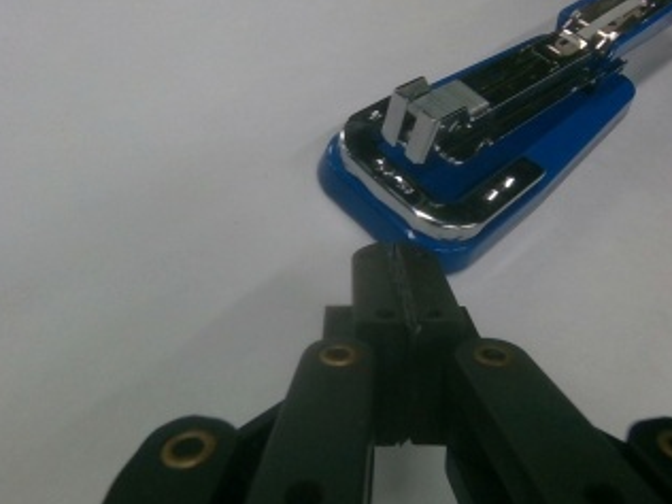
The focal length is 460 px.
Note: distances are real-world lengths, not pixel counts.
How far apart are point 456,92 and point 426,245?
0.138ft

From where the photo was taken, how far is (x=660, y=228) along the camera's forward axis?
155 mm

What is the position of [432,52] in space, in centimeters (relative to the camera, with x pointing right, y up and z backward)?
(4.1, 8.5, -19.6)

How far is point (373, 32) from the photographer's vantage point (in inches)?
7.80

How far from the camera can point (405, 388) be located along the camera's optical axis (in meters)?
0.077

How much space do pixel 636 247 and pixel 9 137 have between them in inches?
7.95

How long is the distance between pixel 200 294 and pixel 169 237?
0.069 feet

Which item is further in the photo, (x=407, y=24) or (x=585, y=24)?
(x=407, y=24)

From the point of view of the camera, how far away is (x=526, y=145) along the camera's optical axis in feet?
0.484

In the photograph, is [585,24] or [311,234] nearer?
[311,234]

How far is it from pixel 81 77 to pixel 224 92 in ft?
0.160

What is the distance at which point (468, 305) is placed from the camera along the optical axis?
0.129m

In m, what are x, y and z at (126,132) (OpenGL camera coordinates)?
(-0.067, 0.038, -0.149)

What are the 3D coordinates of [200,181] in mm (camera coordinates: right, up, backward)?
(-41, 22, -142)

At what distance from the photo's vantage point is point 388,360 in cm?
7.7

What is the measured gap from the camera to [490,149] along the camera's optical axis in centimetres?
14.0

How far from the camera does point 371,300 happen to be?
8.3 centimetres

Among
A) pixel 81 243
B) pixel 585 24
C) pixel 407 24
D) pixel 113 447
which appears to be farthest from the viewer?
pixel 407 24

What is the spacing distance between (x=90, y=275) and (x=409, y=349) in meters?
0.088

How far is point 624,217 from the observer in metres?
0.156

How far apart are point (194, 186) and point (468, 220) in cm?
8.2

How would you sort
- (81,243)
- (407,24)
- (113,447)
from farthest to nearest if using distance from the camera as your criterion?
1. (407,24)
2. (81,243)
3. (113,447)

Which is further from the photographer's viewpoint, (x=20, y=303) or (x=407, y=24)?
(x=407, y=24)
